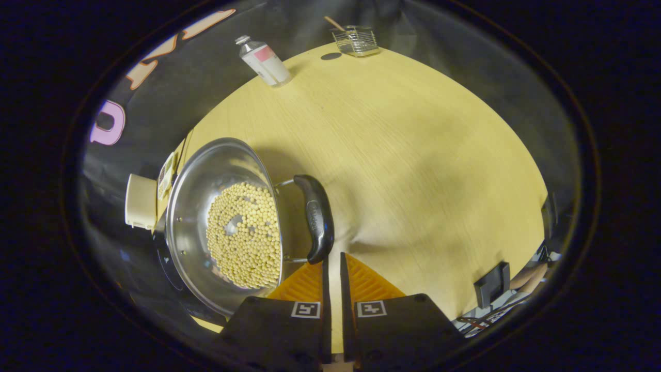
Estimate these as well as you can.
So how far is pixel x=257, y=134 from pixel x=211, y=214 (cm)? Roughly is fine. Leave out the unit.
19
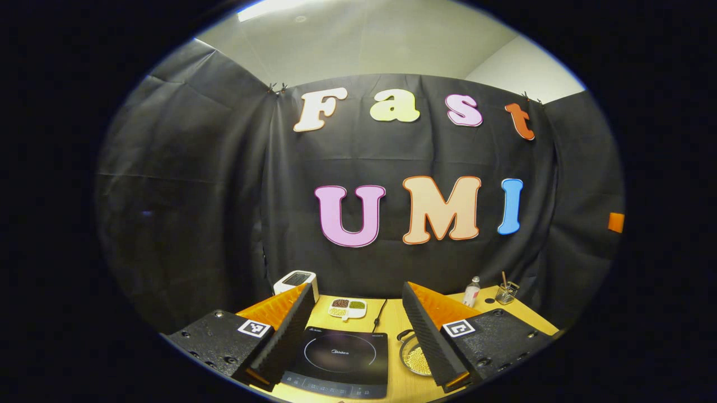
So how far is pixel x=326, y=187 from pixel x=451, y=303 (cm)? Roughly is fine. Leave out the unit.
68
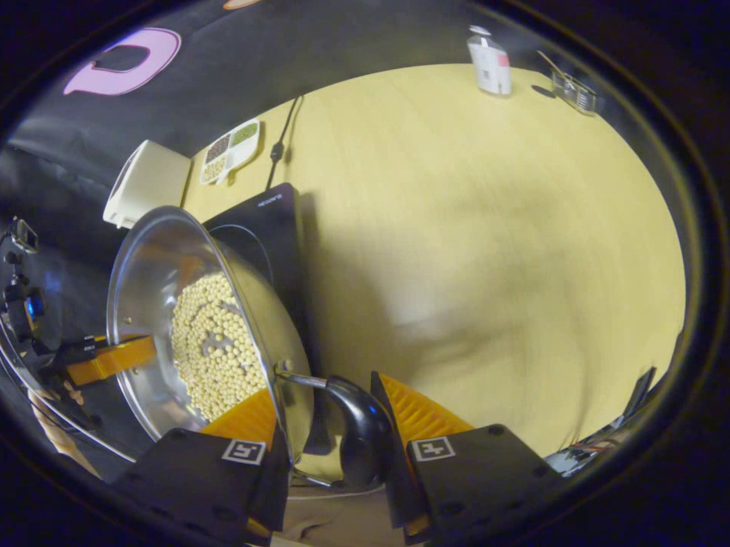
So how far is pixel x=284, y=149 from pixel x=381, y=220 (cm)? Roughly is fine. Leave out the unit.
16
